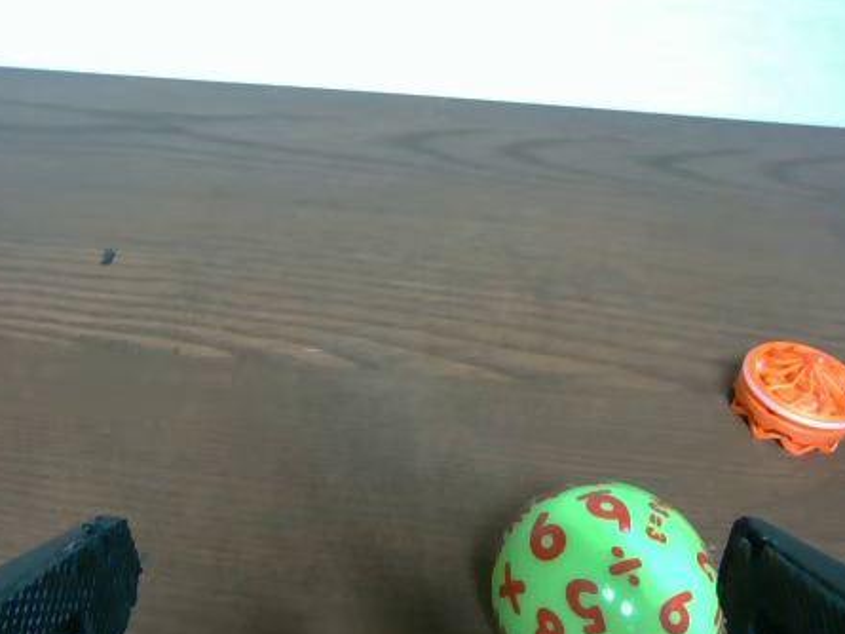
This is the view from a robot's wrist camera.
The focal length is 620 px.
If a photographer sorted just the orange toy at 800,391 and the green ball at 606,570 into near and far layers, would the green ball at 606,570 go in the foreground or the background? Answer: the foreground
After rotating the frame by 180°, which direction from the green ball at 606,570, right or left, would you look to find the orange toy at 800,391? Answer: left
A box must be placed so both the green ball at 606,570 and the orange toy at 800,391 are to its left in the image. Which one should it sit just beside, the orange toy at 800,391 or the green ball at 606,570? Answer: the orange toy
